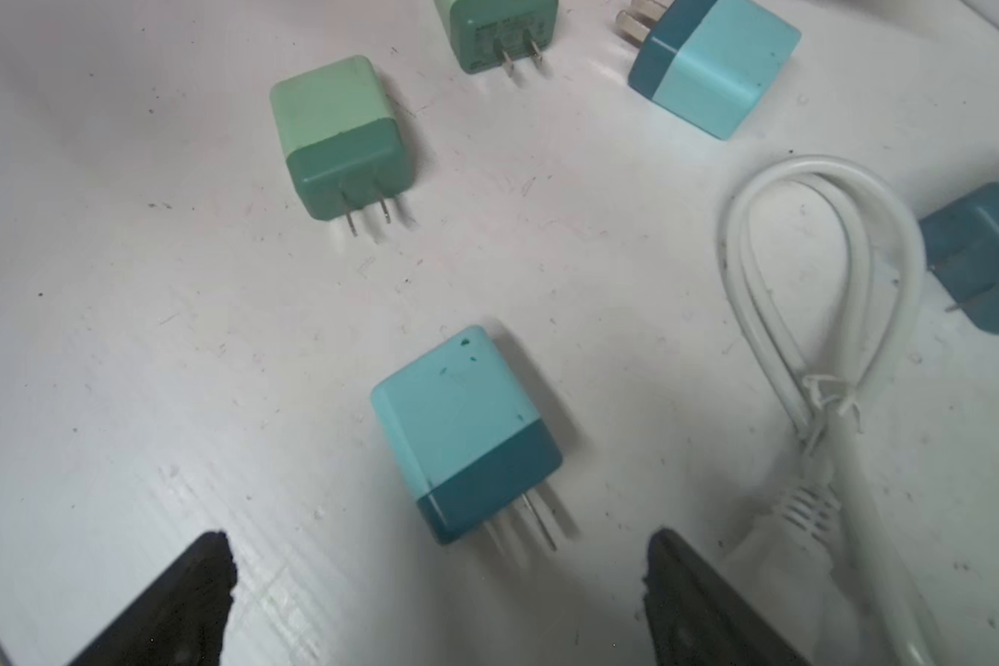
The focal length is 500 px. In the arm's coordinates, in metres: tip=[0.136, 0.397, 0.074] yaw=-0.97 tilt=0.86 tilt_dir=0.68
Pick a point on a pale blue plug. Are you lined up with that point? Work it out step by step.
Pale blue plug: pixel (715, 55)
Spot straight below the gripper: (447, 535)
Error right in the picture ≈ 0.096 m
Error up in the picture ≈ 0.142 m
Picture right, in the arm's axes = (cos(yaw), sin(yaw)) = (cos(-0.97), sin(-0.97)) = (0.565, -0.825)
Picture up, in the arm's axes = (-sin(yaw), cos(yaw)) = (0.825, 0.565)
Move = error right · picture right + error up · picture up = 0.096 · (0.565, -0.825) + 0.142 · (0.825, 0.565) = (0.171, 0.001) m
New position = tip + move = (0.136, 0.397) + (0.171, 0.001) = (0.307, 0.398) m
Distance to move = √(0.171² + 0.001²) = 0.171 m
Lined up (within 0.02 m)? 0.171 ≥ 0.02, so no
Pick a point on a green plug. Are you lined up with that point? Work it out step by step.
Green plug: pixel (343, 140)
Spot straight below the gripper: (447, 535)
Error right in the picture ≈ -0.033 m
Error up in the picture ≈ 0.114 m
Picture right, in the arm's axes = (cos(yaw), sin(yaw)) = (cos(-0.97), sin(-0.97)) = (0.565, -0.825)
Picture up, in the arm's axes = (-sin(yaw), cos(yaw)) = (0.825, 0.565)
Move = error right · picture right + error up · picture up = -0.033 · (0.565, -0.825) + 0.114 · (0.825, 0.565) = (0.075, 0.092) m
New position = tip + move = (0.136, 0.397) + (0.075, 0.092) = (0.211, 0.489) m
Distance to move = √(0.075² + 0.092²) = 0.119 m
Lined up (within 0.02 m)? 0.119 ≥ 0.02, so no
